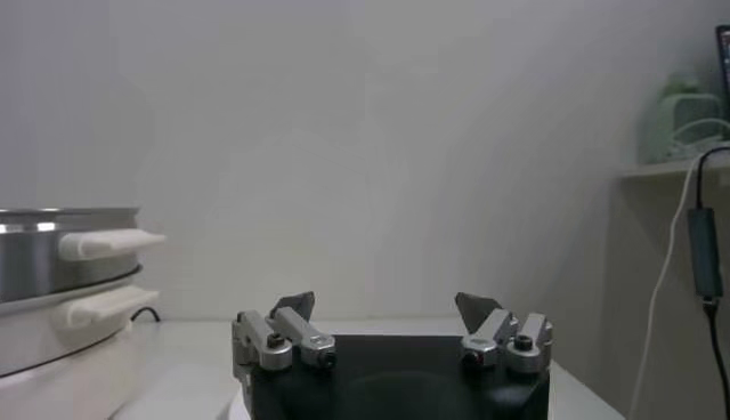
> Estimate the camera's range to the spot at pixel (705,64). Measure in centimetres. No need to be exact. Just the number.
75
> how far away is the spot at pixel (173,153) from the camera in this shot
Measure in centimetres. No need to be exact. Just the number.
72
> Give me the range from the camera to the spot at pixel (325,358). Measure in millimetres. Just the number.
141
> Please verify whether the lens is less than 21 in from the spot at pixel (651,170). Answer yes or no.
no
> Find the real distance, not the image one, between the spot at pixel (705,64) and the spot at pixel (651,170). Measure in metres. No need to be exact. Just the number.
0.29
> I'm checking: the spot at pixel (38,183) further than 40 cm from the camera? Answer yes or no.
yes
